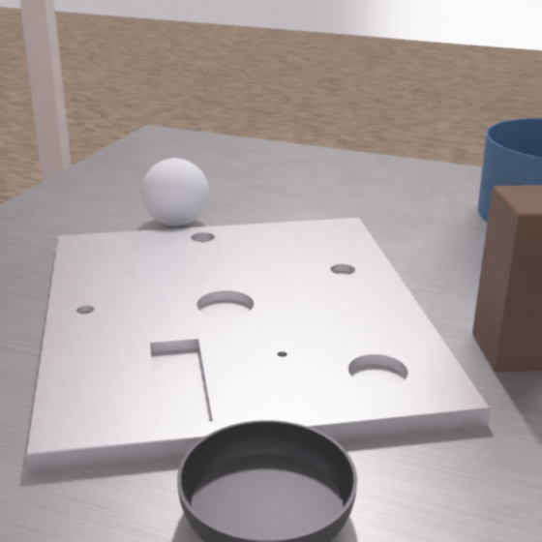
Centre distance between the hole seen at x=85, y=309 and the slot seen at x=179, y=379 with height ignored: 8.1 centimeters
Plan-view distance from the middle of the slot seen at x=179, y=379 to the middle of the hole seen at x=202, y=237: 15.1 centimeters
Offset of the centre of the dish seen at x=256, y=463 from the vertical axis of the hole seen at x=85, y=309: 16.1 centimeters
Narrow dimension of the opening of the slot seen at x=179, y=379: 2.3 centimeters
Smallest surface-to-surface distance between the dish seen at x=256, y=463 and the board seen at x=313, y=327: 0.5 centimeters
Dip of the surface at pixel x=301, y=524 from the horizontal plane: 0°
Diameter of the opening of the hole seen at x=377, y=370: 2.7 centimeters
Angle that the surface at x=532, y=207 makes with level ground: 0°
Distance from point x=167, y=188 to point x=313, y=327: 15.5 centimeters
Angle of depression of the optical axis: 27°
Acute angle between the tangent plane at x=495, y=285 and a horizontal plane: 90°
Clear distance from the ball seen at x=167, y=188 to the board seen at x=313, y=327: 1.0 centimeters
